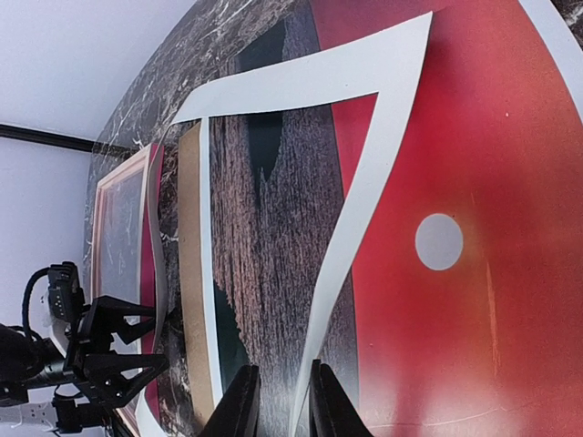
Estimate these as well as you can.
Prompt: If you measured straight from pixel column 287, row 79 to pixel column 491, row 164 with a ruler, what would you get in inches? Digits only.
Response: 6.2

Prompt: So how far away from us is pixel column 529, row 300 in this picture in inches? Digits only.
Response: 3.9

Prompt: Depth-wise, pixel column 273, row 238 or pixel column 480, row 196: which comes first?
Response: pixel column 480, row 196

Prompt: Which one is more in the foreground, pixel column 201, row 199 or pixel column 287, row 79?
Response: pixel column 287, row 79

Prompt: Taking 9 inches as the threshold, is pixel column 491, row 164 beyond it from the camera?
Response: No

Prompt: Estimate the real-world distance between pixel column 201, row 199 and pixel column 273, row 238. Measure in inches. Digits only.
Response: 4.1

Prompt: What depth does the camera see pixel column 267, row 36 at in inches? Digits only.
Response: 9.6

